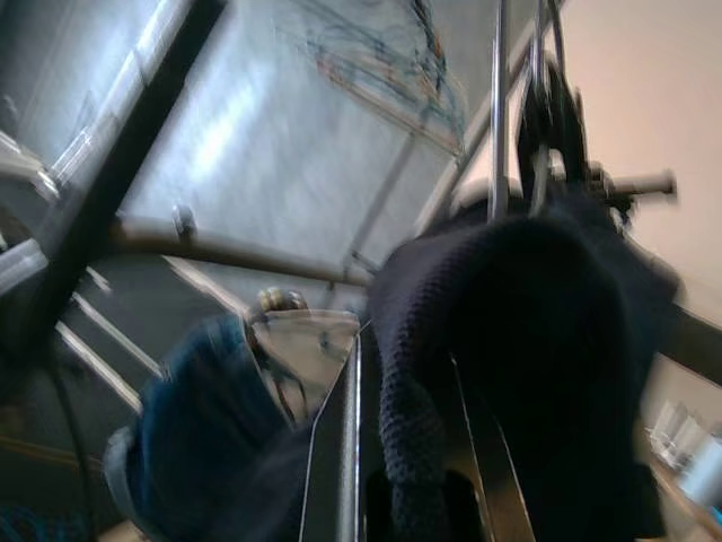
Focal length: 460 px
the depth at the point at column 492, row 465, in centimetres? roughly 6.2 cm
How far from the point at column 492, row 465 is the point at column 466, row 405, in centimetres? roughly 1.0 cm
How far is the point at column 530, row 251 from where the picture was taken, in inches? roughly 3.3 in
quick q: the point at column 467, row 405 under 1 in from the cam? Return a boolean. false
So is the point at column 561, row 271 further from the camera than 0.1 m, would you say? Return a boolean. false
